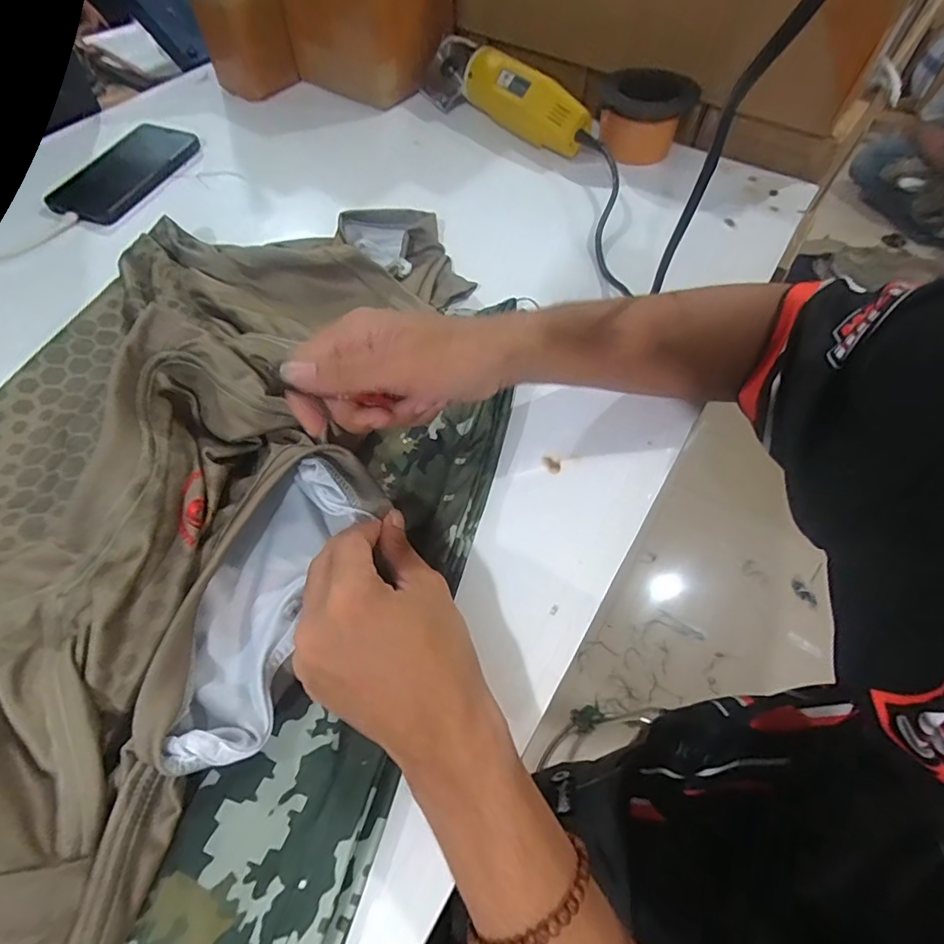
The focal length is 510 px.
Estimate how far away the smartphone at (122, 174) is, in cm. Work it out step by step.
Edges: (77, 218), (190, 132)
True size parallel to the image plane ≈ 15.5 cm
Apparent size = √((190 - 77)² + (218 - 132)²) = 142 px
Distance = focal length × true size / apparent size = 510 × 15.5 / 142 = 55.7 cm
